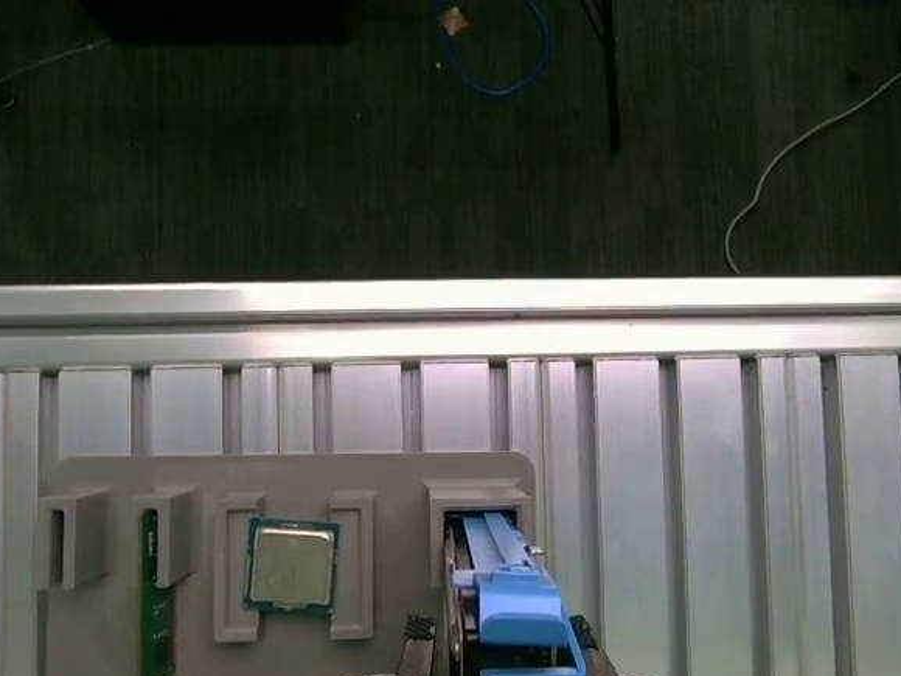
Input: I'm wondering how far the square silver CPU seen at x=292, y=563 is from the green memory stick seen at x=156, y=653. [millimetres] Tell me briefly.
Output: I'd say 62 millimeters.
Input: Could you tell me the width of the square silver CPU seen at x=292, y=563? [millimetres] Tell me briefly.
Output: Probably around 36 millimeters.
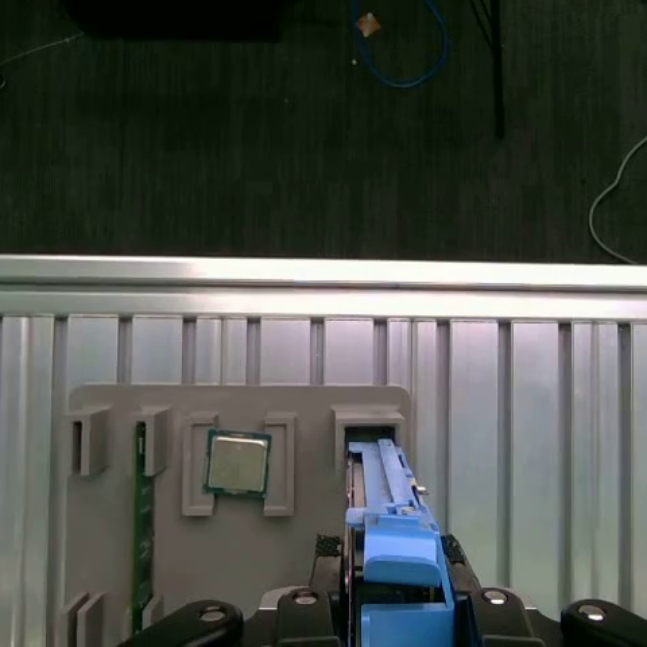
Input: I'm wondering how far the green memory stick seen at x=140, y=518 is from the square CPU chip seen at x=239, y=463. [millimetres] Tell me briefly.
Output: I'd say 61 millimeters.
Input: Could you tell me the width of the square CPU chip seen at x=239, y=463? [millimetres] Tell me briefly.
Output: Probably around 36 millimeters.
